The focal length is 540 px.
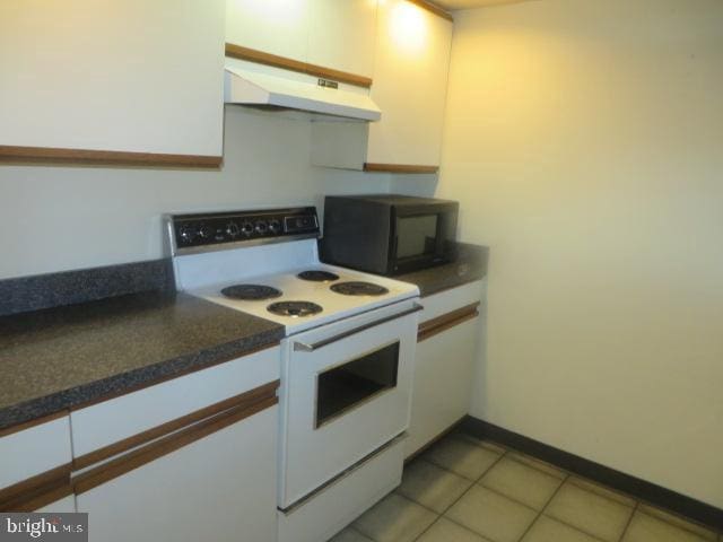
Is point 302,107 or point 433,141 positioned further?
point 433,141

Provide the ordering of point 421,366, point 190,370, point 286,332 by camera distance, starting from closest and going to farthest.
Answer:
point 190,370 → point 286,332 → point 421,366

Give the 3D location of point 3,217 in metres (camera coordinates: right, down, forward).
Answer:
(-0.98, -0.15, 1.48)

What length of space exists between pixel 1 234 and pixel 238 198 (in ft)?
2.70

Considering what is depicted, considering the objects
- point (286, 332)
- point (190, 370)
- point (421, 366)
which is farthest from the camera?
point (421, 366)

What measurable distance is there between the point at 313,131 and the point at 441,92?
27.2 inches

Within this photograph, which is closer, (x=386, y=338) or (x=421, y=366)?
(x=386, y=338)

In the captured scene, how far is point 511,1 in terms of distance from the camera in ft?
7.84

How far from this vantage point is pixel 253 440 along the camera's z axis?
5.08ft

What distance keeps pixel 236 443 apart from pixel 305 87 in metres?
1.15

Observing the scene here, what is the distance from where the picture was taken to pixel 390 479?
86.7 inches

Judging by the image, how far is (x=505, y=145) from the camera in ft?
8.23

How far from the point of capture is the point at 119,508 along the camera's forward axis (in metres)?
1.25

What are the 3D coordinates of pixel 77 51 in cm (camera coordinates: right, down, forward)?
(-66, -51, 126)

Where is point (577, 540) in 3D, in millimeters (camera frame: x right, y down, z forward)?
(833, 1038, 2080)

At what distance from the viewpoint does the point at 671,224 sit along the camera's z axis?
2.13m

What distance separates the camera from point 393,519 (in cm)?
213

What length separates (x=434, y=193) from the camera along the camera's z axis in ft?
9.12

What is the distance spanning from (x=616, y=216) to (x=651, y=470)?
3.63ft

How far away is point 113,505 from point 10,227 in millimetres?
815

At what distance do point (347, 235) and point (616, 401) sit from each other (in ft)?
4.55

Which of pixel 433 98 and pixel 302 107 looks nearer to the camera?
pixel 302 107

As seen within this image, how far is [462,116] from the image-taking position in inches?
103
